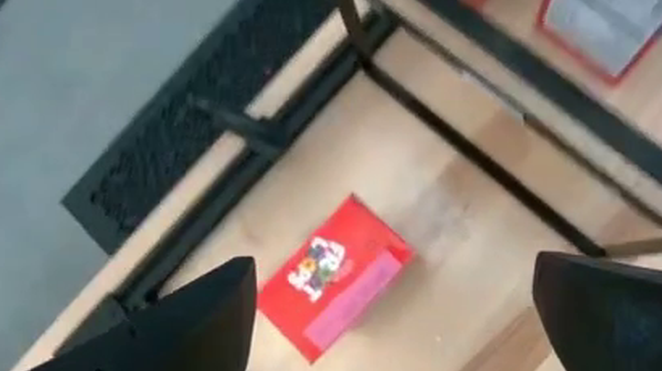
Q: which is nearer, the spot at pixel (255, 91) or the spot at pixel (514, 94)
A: spot at pixel (514, 94)
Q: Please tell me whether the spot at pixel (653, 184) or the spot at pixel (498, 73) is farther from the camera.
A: spot at pixel (498, 73)
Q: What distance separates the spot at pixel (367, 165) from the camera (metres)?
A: 0.376
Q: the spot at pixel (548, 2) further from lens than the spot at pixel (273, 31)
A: No
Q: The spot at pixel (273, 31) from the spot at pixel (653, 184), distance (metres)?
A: 0.614
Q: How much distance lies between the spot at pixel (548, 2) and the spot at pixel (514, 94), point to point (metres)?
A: 0.036
